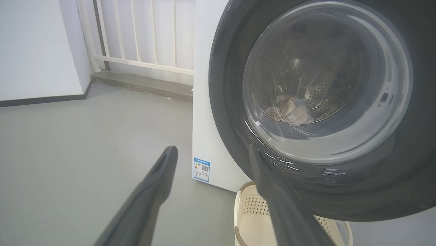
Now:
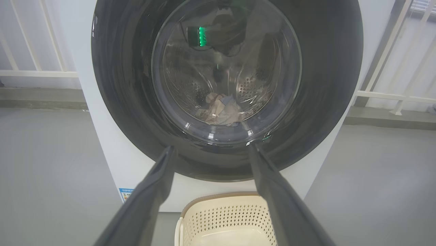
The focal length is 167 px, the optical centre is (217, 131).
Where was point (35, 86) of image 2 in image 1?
[133, 73]
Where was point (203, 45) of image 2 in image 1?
[292, 53]
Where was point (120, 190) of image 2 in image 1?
[194, 159]
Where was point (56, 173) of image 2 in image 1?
[143, 139]
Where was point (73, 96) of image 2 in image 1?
[158, 85]
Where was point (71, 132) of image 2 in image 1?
[154, 112]
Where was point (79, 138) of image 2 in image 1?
[160, 117]
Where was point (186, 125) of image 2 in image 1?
[261, 116]
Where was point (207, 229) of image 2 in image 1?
[256, 212]
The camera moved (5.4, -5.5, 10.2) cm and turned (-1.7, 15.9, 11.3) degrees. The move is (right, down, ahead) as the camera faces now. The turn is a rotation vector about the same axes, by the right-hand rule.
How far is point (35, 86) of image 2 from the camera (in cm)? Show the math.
In image 1: (133, 73)
Lens distortion: too large to triangulate
Depth ≈ 121.1 cm
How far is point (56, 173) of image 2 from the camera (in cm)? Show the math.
In image 1: (143, 139)
Lens distortion: too large to triangulate
Depth ≈ 71.2 cm
